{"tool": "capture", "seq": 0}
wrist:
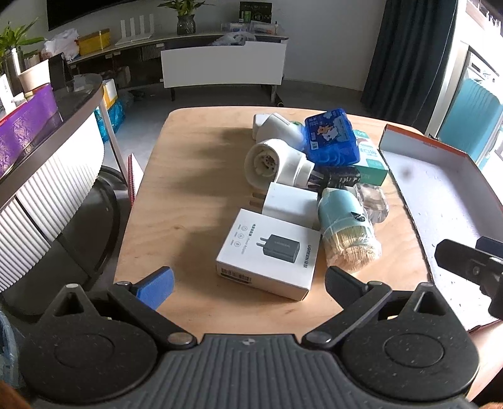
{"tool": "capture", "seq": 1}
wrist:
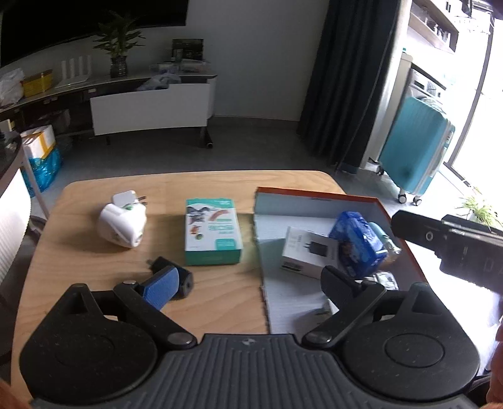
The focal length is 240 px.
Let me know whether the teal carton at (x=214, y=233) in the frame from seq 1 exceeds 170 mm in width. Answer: No
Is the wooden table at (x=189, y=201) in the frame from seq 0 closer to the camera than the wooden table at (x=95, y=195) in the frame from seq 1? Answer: Yes
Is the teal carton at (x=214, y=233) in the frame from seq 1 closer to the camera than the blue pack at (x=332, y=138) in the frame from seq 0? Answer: No
